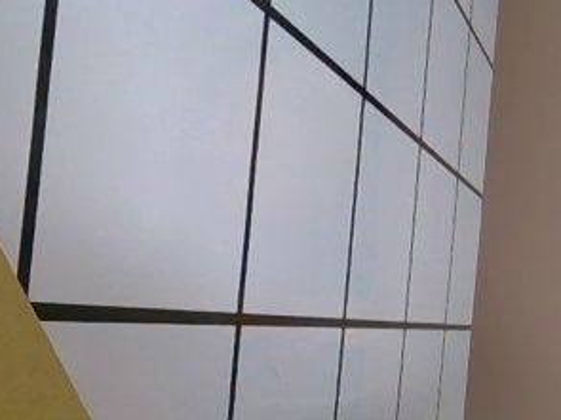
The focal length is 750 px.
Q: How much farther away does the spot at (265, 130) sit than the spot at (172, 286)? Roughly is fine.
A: 5 cm
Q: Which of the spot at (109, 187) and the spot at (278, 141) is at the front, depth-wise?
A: The spot at (109, 187)
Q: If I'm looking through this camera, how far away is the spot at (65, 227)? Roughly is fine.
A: 16 cm
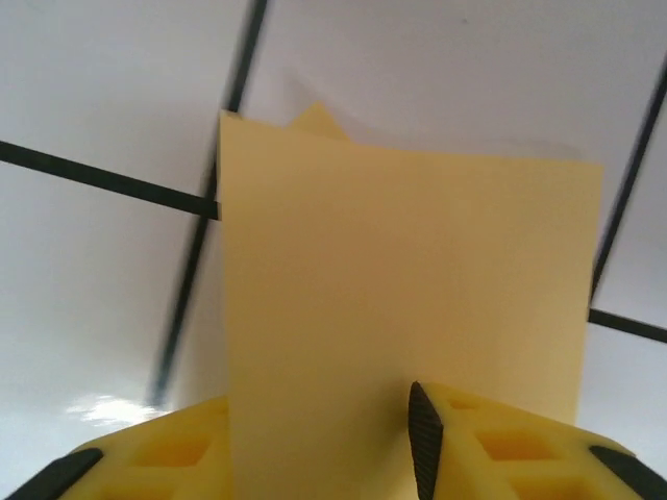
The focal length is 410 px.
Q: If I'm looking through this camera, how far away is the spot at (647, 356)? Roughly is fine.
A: 11 cm
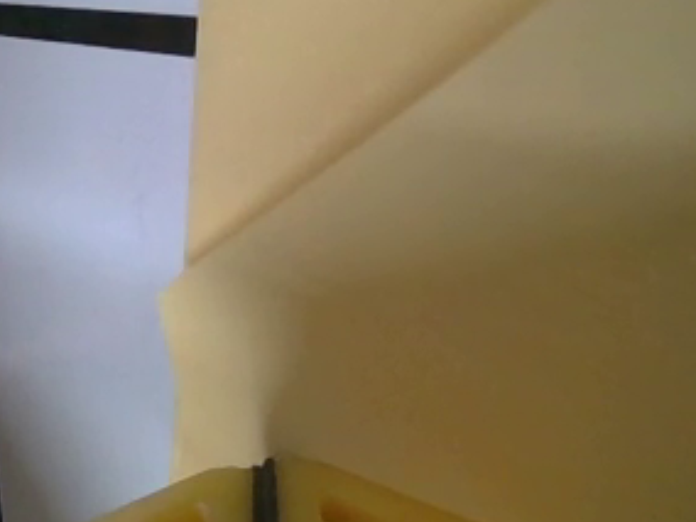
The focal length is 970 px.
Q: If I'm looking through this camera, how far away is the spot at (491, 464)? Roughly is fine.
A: 8 cm
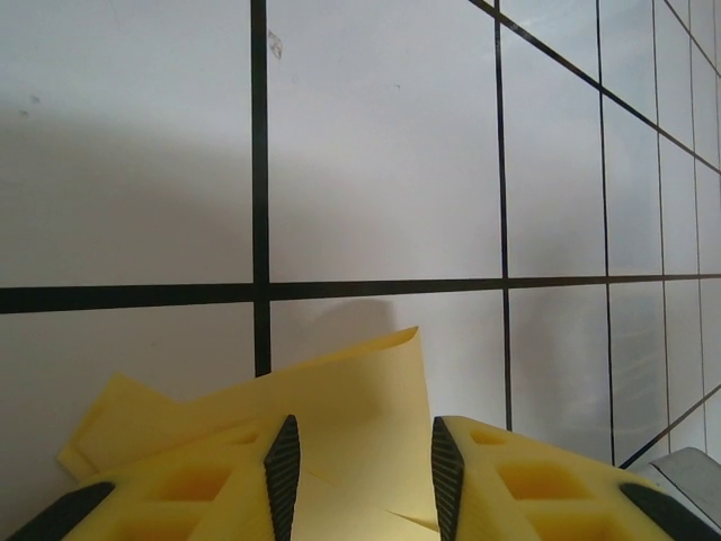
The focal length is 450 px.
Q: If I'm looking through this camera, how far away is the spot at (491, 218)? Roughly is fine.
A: 16 cm
